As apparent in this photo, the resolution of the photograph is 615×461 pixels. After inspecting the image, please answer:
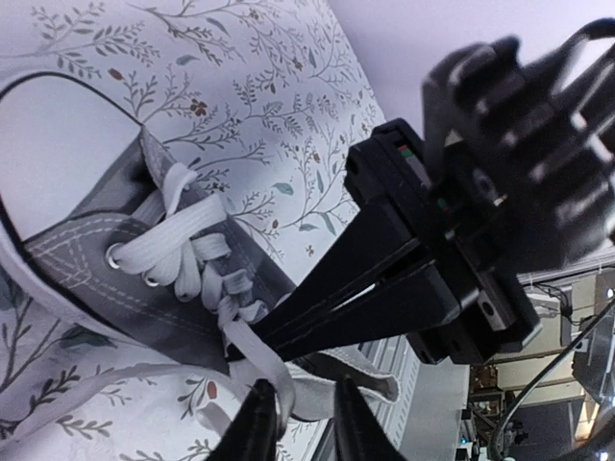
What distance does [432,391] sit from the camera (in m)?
0.471

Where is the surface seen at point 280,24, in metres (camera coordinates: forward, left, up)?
(0.326, 0.028, 0.230)

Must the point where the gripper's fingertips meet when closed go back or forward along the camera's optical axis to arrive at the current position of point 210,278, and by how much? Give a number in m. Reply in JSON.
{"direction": "forward", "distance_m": 0.023}

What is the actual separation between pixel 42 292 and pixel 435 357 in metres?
0.162

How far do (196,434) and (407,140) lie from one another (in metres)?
0.174

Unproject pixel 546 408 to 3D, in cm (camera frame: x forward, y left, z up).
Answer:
(228.1, -238.8, -180.8)

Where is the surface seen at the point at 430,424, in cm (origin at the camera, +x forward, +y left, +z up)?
(43.4, -20.1, -32.0)

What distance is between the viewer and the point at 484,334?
10.8 cm

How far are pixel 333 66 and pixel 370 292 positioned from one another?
1.332 ft

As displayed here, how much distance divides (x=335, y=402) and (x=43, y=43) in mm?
204

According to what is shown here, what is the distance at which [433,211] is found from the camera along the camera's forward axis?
0.105m

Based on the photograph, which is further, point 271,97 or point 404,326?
point 271,97

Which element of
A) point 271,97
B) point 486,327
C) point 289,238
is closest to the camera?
point 486,327

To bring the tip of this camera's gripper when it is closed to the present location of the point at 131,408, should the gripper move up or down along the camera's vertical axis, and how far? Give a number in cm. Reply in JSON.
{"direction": "down", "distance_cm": 3.2}

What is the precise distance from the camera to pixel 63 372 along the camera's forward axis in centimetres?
10.1

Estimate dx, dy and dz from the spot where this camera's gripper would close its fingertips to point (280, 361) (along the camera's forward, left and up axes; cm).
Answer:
(0.9, 0.9, 0.7)

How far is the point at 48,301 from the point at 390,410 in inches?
13.92

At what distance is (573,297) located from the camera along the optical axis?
603 mm

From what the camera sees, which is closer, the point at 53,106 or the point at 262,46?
the point at 53,106

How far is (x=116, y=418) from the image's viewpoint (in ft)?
0.369

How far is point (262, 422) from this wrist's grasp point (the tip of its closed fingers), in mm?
27

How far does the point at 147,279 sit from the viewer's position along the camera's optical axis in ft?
0.336

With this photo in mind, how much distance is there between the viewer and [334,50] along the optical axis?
1.474 ft

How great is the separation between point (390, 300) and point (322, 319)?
0.024 m

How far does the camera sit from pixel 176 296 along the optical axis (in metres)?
0.112

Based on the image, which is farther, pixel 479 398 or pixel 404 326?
pixel 479 398

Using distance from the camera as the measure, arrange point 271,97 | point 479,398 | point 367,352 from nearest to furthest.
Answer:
point 271,97 → point 367,352 → point 479,398
